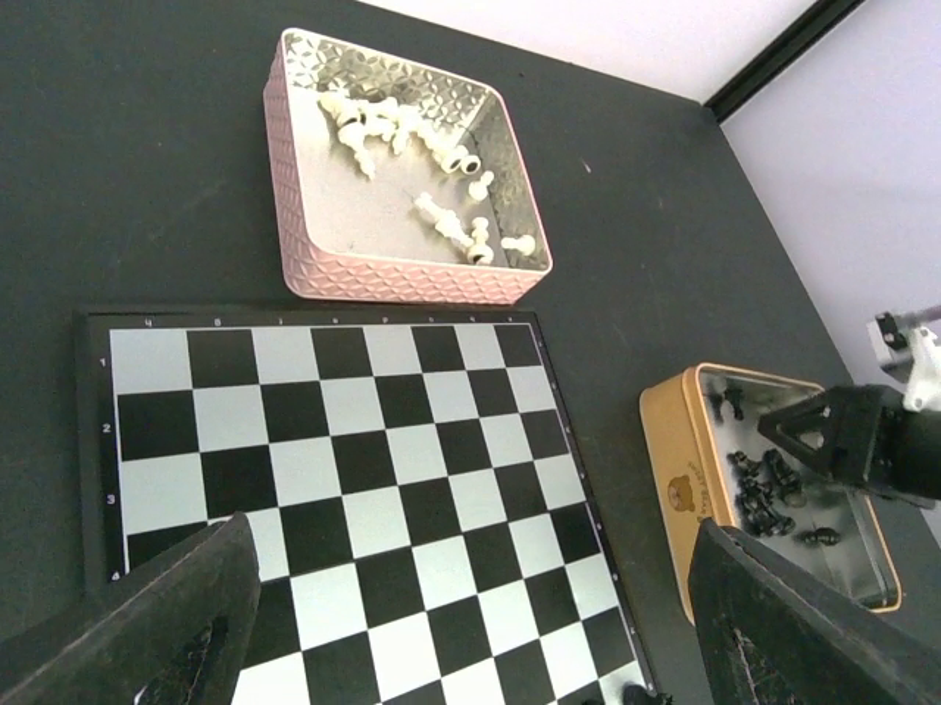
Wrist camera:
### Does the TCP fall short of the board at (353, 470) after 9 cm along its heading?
Yes.

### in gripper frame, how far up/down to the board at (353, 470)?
Down 11.3 cm.

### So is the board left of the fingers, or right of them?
Left.

